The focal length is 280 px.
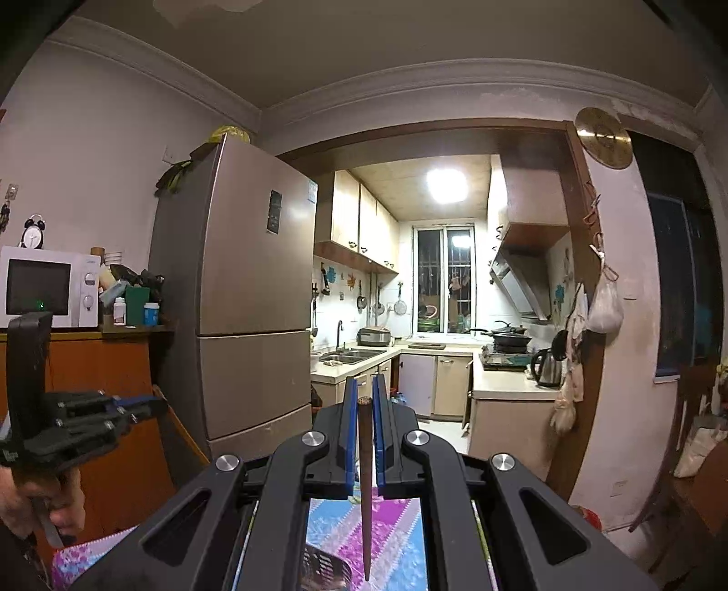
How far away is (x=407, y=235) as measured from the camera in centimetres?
342.9

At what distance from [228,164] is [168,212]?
0.426 m

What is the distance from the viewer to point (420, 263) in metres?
3.468

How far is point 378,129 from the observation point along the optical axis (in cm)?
125.2

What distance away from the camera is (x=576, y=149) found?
0.861 meters

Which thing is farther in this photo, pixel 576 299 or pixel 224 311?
pixel 576 299

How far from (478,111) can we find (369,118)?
58.9 centimetres

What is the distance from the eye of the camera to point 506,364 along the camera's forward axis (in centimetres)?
175.0

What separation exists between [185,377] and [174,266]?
0.410 meters

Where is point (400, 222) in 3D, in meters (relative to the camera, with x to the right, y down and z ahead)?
(0.483, -1.104, 3.435)

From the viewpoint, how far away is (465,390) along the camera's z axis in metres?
2.685

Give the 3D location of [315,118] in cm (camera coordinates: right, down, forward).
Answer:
(-28.6, -117.4, 141.2)

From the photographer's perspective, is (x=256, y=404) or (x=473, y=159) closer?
(x=256, y=404)

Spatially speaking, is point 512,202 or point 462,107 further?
point 512,202

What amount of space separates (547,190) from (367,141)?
1.009 meters

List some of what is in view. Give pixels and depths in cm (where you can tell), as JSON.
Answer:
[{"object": "orange cabinet", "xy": [113, 473]}, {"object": "fridge", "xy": [246, 291], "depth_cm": 90.8}, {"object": "microwave", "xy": [46, 287]}]

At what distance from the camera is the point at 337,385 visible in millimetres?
1652

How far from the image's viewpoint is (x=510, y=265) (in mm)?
1784
